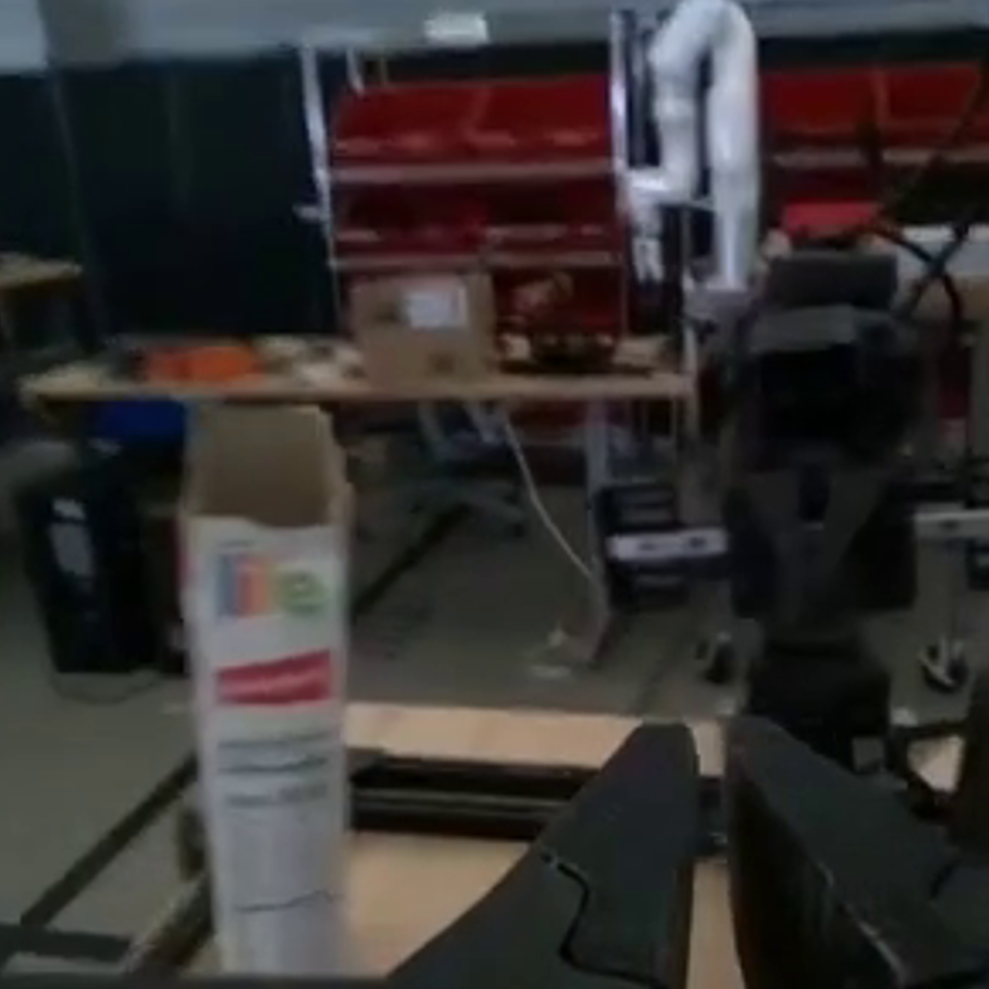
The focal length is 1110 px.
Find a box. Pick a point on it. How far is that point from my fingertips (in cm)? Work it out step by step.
Where the fingertips would meet: pixel (728, 781), depth ≈ 11.0 cm
Box: pixel (273, 898), depth ≈ 45.0 cm
Forward = object depth − fingertip depth = 45.0 − 11.0 = 34.0 cm
Right of the fingertips ≈ -15.5 cm
Down from the fingertips ≈ 10.8 cm
Straight-line distance = √(forward² + right² + down²) = √(34.0² + (-15.5)² + 10.8²) = 38.9 cm
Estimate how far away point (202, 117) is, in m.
4.555
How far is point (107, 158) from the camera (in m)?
4.555
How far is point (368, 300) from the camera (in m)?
2.964
